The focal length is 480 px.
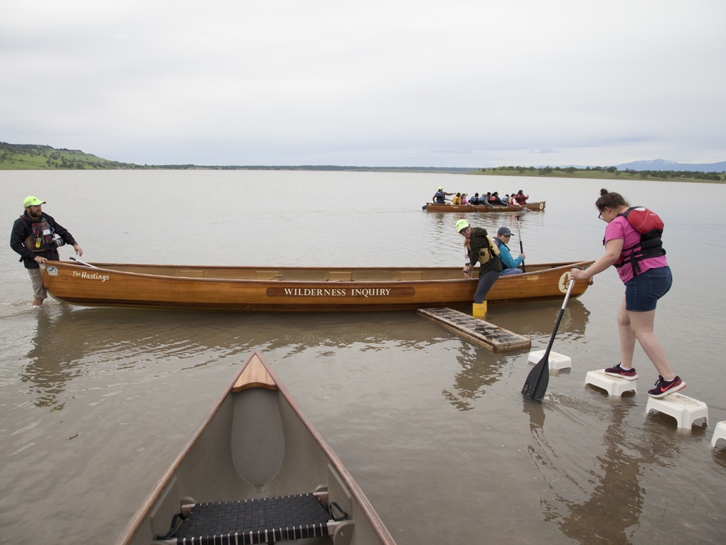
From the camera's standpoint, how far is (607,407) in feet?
20.2

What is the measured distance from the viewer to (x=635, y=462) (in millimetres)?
4967

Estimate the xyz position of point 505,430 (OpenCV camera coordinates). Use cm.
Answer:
(164, 183, 556)

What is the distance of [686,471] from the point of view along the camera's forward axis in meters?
4.81

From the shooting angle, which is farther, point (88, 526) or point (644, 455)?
point (644, 455)

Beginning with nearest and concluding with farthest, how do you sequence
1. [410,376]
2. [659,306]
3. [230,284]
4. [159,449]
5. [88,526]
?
[88,526], [159,449], [410,376], [230,284], [659,306]

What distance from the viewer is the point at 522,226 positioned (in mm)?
27811

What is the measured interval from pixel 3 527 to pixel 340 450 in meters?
2.95

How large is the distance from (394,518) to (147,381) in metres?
4.17

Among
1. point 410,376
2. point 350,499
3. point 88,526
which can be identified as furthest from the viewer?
point 410,376

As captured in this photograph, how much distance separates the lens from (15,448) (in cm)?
490

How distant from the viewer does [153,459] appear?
189 inches

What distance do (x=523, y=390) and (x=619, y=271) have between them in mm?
1965

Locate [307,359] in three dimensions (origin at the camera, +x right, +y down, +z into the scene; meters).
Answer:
(-0.89, 1.41, 7.67)

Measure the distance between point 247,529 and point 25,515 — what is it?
7.34ft

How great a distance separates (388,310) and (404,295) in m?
0.54

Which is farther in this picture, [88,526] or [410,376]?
[410,376]

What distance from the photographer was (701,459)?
16.4 ft

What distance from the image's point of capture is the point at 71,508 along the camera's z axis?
409 cm

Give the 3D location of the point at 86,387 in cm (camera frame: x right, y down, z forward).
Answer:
(-372, 155, 638)

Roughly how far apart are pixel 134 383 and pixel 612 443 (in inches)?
237

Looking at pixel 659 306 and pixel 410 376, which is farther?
pixel 659 306

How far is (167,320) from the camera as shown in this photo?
30.7ft
